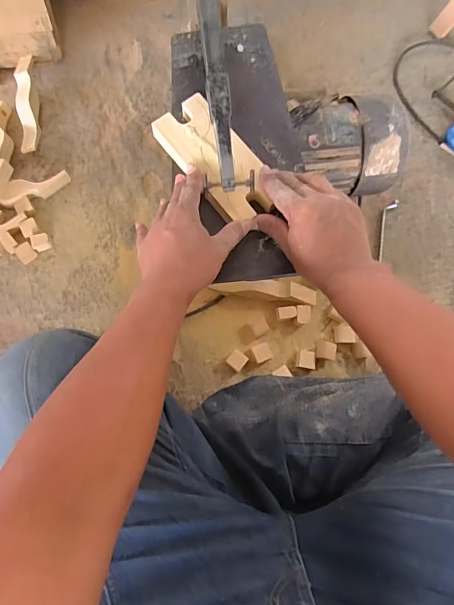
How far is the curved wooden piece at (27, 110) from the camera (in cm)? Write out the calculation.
Edges: (26, 55), (29, 152)
Physical size ≈ 16.7 cm
Size in the image = sqrt((29 - 26)^2 + (152 - 55)^2) = 97 px
Focal length ≈ 420 px
Depth = focal length * physical size / size in the image = 420 * 16.7 / 97 = 72.3 cm
